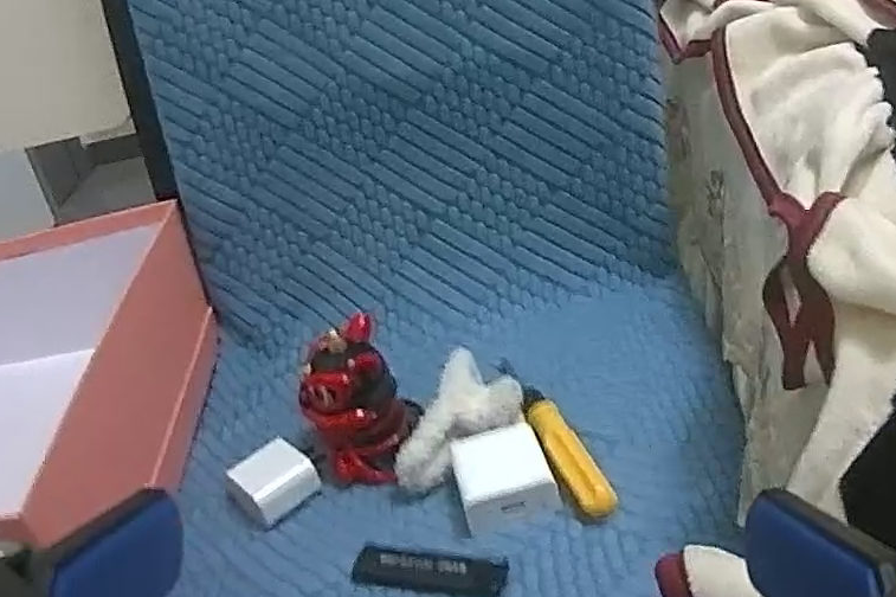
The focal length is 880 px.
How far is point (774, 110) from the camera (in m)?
0.50
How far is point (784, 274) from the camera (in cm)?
41.0
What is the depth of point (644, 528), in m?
0.45
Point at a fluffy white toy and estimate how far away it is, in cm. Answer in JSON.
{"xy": [465, 406], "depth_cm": 51.0}
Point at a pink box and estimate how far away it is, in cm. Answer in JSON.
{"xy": [38, 374], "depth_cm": 68.8}
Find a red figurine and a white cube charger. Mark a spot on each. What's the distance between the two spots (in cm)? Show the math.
Red figurine: pixel (347, 391), depth ≈ 49.2 cm
White cube charger: pixel (505, 482), depth ≈ 46.4 cm
Difference across the image ≈ 10.0 cm
Depth difference = 49.2 − 46.4 = 2.8 cm
Total distance = √(difference across the image² + depth difference²) = √(10.0² + 2.8²) = 10.4 cm
